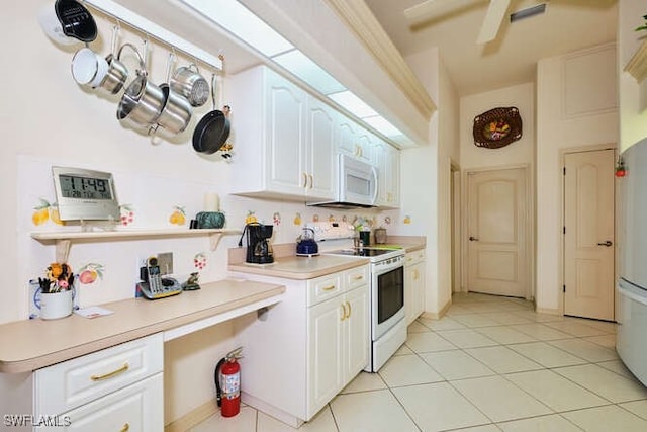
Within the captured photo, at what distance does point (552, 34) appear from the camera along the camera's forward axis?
3.45m

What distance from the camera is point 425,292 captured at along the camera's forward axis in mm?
3750

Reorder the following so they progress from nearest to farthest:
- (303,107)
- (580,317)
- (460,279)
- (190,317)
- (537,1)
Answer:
1. (190,317)
2. (303,107)
3. (537,1)
4. (580,317)
5. (460,279)

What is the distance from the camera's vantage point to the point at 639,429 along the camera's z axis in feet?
5.71

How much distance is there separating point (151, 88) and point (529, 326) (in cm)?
420

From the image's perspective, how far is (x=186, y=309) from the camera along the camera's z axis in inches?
52.0

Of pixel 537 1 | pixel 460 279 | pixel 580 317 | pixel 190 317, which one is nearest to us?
pixel 190 317

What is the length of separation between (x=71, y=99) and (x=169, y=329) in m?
1.08

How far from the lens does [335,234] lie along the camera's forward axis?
3.01 meters

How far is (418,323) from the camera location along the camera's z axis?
3.57m

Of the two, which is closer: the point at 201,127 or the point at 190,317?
the point at 190,317

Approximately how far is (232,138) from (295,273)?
0.99 metres

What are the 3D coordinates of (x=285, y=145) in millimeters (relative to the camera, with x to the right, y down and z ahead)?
(-249, -464, 1991)

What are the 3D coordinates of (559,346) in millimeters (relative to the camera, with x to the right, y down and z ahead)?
(2270, 1254, 2920)

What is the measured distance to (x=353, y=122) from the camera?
2816mm

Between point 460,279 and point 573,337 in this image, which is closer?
point 573,337

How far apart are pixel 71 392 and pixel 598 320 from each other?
4.96m

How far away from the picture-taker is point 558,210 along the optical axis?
387 centimetres

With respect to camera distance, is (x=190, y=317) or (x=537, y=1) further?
(x=537, y=1)

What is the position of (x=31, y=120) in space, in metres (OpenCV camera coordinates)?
(-1.16, -0.38, 1.21)

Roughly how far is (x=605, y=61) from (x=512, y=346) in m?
3.56

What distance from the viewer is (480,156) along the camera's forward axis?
4.88 meters

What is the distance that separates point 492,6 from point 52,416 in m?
3.04
